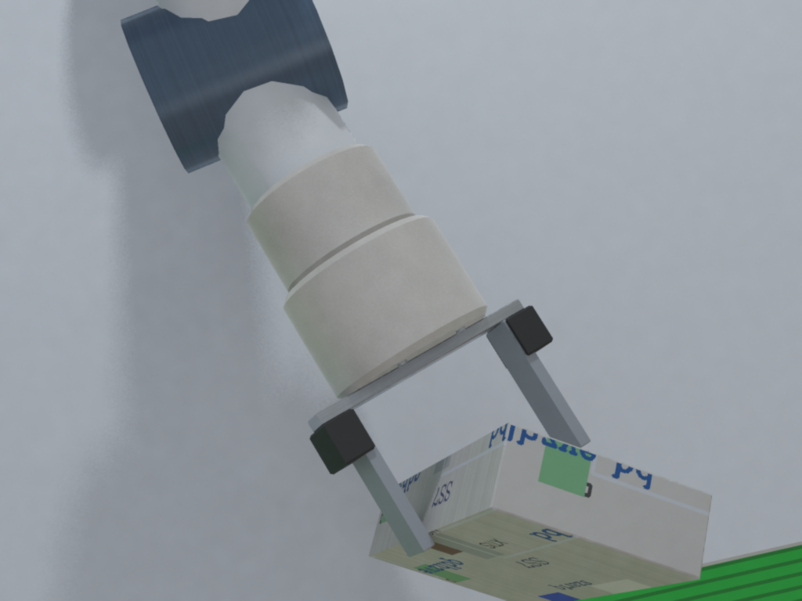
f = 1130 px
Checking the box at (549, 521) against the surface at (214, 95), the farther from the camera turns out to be the surface at (214, 95).
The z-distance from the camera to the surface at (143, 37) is 52 centimetres.
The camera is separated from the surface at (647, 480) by 46 centimetres.
